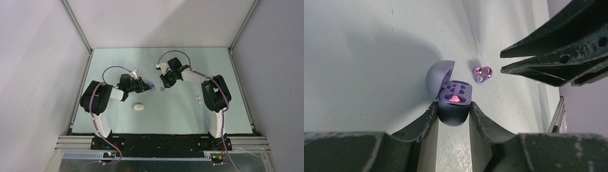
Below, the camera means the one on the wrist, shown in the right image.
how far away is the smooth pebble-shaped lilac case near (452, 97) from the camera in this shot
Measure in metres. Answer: 0.126
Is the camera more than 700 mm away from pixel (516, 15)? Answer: No
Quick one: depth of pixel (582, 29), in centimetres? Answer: 16.0
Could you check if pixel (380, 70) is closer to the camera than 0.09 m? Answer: No
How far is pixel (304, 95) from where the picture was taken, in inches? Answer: 3.6
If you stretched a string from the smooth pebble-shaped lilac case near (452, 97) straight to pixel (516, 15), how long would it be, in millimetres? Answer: 307
